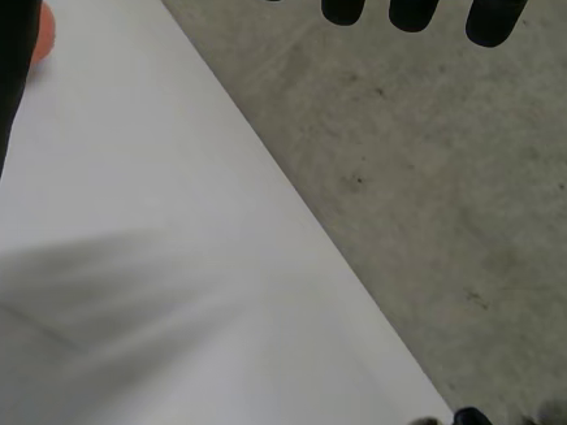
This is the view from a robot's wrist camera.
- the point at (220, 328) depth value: 34.6 cm
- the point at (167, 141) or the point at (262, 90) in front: The point at (167, 141)
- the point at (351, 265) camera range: 69.7 cm
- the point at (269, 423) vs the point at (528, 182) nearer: The point at (269, 423)
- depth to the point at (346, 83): 68.2 cm
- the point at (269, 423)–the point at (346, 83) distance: 47.7 cm
